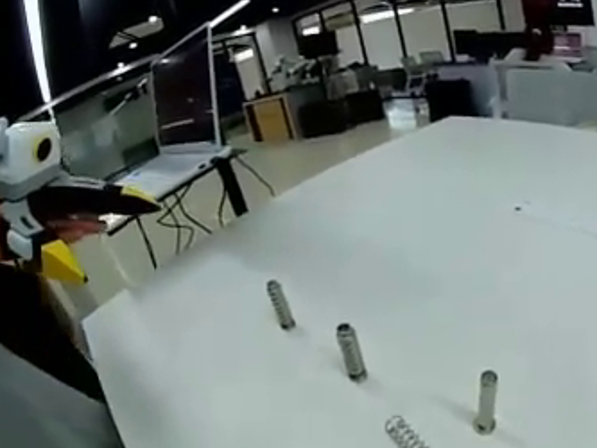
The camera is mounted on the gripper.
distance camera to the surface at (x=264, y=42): 614.1 cm
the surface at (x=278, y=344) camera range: 38.1 cm
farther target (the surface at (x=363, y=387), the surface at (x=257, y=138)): The surface at (x=257, y=138)
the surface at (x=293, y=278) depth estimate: 49.3 cm
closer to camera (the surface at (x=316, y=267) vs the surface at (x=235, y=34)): The surface at (x=316, y=267)
